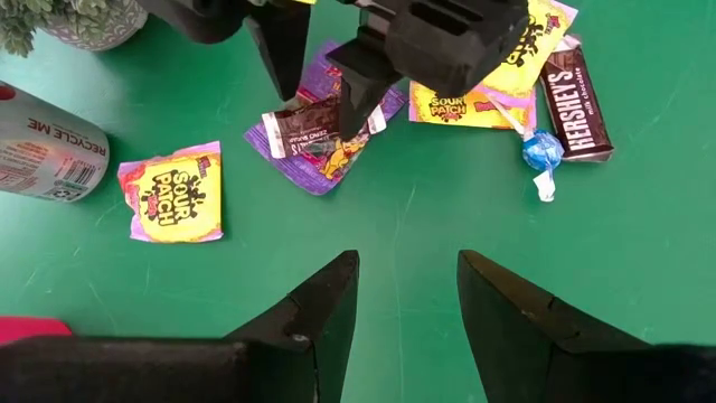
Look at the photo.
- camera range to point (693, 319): 7.5 in
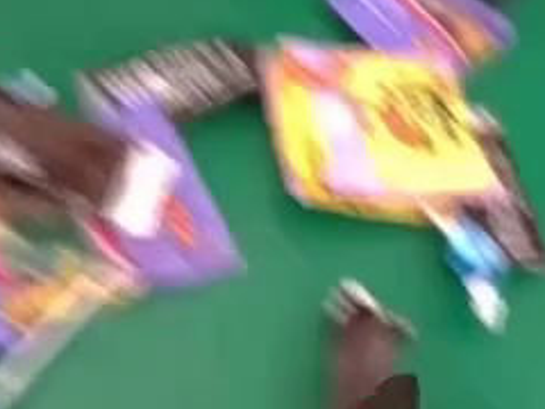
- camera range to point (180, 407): 9.5 in
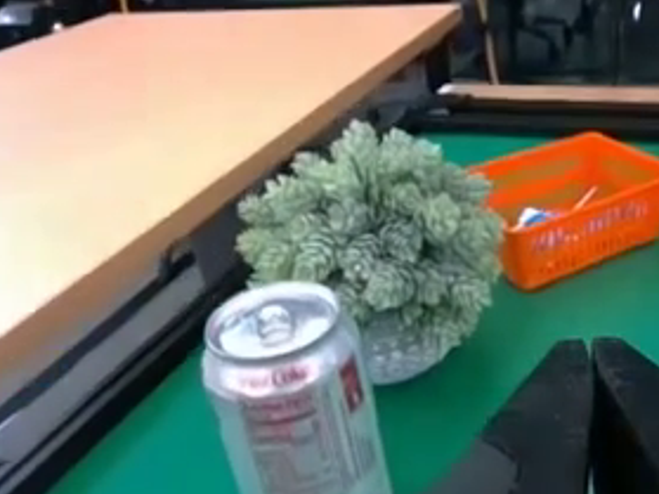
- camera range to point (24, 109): 42.3 in
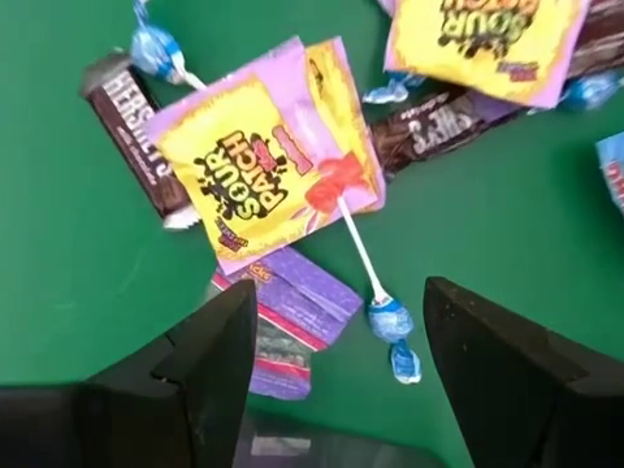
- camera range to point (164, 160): 7.7 in
